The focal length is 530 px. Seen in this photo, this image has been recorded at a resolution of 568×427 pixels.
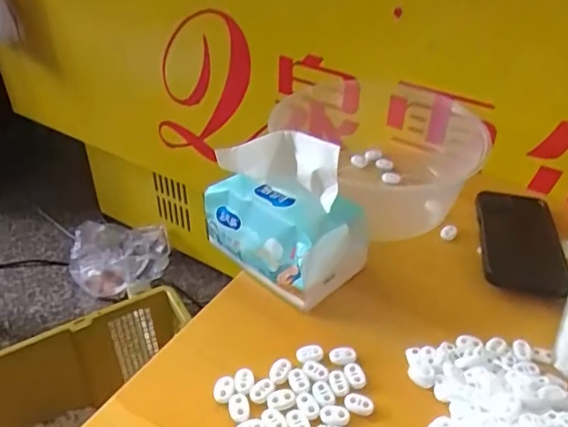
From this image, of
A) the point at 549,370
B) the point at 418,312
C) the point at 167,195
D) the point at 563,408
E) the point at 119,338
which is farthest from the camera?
the point at 167,195

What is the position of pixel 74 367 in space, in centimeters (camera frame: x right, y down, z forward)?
(-34.8, 25.6, 88.7)

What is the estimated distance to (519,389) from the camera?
0.408 m

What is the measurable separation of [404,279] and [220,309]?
0.187 meters

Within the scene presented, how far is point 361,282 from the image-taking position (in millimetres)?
526

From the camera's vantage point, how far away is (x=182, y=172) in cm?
104.4

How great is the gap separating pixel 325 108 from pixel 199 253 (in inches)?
24.94

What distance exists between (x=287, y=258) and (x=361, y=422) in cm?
15.0

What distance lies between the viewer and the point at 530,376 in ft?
1.415

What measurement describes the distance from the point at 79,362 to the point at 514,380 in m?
0.710

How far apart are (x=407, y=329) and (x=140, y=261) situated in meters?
0.788

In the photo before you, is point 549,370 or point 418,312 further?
point 418,312

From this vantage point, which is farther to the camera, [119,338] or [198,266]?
[198,266]

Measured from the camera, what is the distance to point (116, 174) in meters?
1.185

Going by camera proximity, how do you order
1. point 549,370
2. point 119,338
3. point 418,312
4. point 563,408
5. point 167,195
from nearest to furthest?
1. point 563,408
2. point 549,370
3. point 418,312
4. point 119,338
5. point 167,195

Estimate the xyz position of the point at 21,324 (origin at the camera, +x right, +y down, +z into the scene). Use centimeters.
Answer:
(-56.5, 23.9, 115.2)

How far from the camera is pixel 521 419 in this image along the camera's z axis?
1.252 feet

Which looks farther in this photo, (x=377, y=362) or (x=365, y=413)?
(x=377, y=362)

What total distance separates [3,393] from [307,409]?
2.108 ft

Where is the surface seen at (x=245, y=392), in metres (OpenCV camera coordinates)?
(-0.030, 0.142, 0.424)

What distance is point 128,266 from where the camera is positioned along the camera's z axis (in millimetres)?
1174

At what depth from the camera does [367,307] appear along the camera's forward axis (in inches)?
19.97

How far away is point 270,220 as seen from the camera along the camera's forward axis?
48.6 cm
